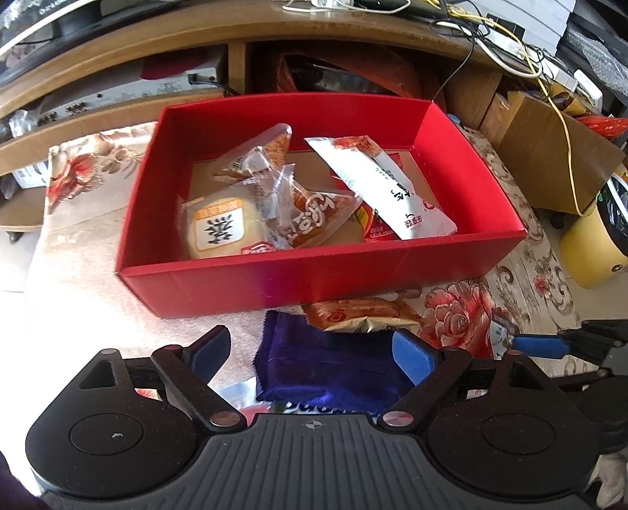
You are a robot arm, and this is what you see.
Q: How far does point (157, 385) lie from the point of view of this shot?
A: The distance from the camera to point (157, 385) is 8.2 centimetres.
Q: Checking: how far is point (219, 208) from my camera right now?
A: Seen from the camera, point (219, 208) lies at a depth of 18.4 centimetres.
Q: Range to point (224, 177)?
A: By my estimate, point (224, 177) is 23.9 centimetres from the camera.
Q: distance from point (390, 451) to point (435, 223)?
A: A string stretched from point (390, 451) to point (435, 223) would measure 18.9 centimetres.
Q: the depth at point (435, 223)?
A: Point (435, 223) appears at a camera distance of 20.8 centimetres.
Q: In this picture, how far from the camera is point (390, 451)?
A: The estimated depth of point (390, 451) from the camera is 5.0 centimetres.
Q: Point (200, 387) from point (224, 177), distance?
A: The direct distance between point (200, 387) and point (224, 177) works out to 20.6 centimetres.
